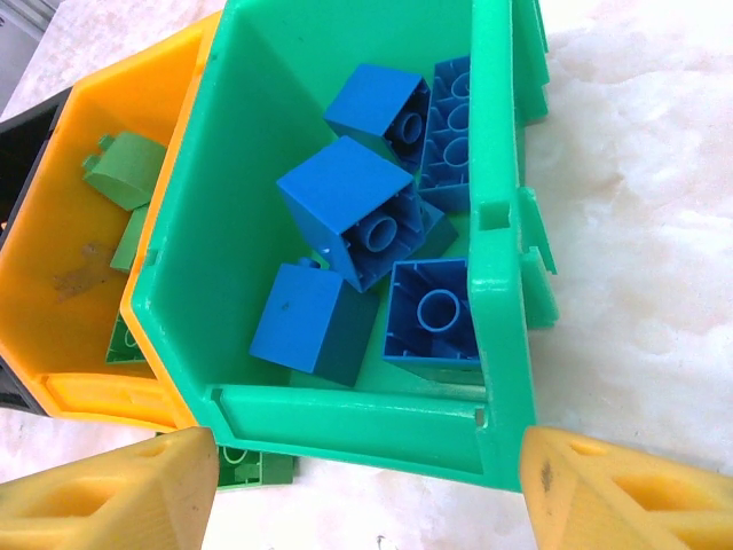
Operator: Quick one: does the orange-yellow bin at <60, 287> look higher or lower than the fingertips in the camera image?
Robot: higher
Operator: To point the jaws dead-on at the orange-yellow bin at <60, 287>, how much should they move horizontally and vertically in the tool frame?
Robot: left 0.156 metres / down 0.030 metres
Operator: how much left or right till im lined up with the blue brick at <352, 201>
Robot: left 0.005 metres
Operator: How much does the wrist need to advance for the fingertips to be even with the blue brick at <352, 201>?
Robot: 0.069 metres
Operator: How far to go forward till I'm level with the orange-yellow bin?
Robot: 0.135 metres
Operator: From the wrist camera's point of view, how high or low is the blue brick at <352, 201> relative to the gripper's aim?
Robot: up 0.033 metres
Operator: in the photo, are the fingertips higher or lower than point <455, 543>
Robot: higher
